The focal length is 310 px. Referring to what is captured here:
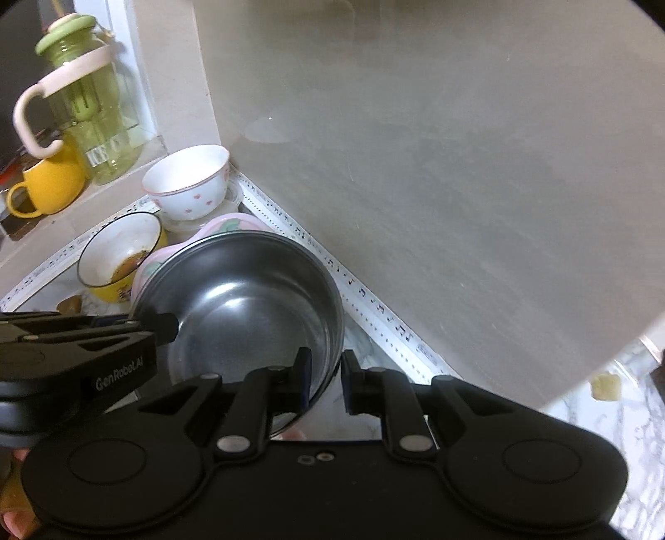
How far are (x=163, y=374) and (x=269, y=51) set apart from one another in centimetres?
24.2

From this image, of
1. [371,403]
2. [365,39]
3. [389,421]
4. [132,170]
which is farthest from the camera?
[132,170]

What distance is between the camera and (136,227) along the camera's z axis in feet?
1.222

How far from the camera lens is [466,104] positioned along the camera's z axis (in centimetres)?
10.4

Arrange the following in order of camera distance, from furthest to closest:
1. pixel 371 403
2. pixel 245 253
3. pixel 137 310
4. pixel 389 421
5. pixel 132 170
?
pixel 132 170 → pixel 245 253 → pixel 137 310 → pixel 371 403 → pixel 389 421

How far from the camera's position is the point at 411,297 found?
21.9cm

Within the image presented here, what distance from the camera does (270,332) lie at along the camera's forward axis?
6.90 inches

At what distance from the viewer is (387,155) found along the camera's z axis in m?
0.162

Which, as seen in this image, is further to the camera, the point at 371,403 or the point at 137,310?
the point at 137,310

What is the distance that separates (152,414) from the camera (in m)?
0.061

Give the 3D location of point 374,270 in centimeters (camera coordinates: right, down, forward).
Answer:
(3.7, -1.0, 24.4)

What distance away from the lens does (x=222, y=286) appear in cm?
18.2

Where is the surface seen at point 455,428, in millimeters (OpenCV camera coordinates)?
(31, 36, 66)

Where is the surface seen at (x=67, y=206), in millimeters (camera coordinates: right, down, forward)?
(-372, -109, 316)

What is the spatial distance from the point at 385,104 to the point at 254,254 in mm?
111

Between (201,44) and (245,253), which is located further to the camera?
(201,44)

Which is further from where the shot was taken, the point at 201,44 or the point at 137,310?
the point at 201,44

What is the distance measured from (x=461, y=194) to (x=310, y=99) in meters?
0.127

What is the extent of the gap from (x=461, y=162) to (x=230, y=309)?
15.0cm

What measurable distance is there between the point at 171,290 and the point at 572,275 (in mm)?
205

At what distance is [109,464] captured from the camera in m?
0.041

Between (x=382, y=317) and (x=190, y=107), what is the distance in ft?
1.199

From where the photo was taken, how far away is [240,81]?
0.256 m
